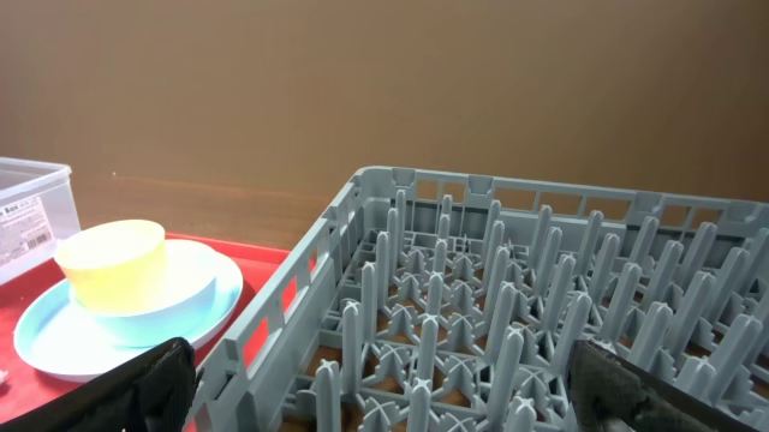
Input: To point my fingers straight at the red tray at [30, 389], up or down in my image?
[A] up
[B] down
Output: B
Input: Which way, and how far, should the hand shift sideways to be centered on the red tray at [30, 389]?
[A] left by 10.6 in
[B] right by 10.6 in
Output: A
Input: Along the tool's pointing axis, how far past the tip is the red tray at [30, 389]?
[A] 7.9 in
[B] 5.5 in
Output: B
